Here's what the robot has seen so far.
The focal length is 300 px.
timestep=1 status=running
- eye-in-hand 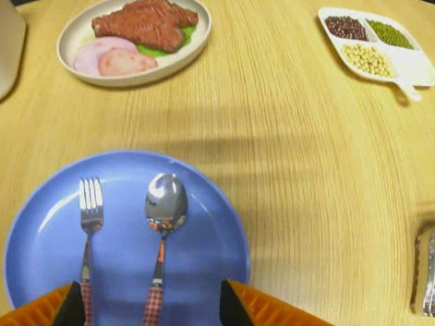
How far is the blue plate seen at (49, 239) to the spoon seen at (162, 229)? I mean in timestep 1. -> Around 4.1 in.
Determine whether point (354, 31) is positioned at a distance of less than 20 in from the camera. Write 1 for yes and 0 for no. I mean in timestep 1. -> 1
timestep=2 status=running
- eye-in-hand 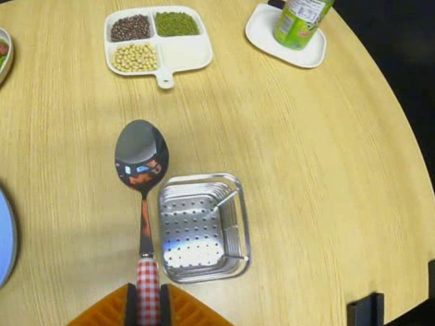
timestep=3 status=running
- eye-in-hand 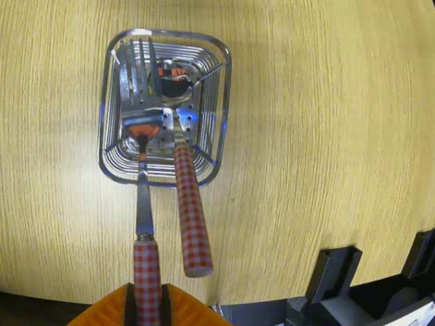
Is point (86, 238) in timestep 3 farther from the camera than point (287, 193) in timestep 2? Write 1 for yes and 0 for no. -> 0
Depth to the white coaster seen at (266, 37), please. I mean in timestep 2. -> Around 17.3 in.
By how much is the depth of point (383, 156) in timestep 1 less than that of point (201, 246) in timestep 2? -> 1.8 in.
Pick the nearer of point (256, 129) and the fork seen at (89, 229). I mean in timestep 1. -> The fork seen at (89, 229).
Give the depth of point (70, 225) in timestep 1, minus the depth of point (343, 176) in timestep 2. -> -5.6 in.
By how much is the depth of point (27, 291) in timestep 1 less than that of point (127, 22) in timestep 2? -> 8.6 in.
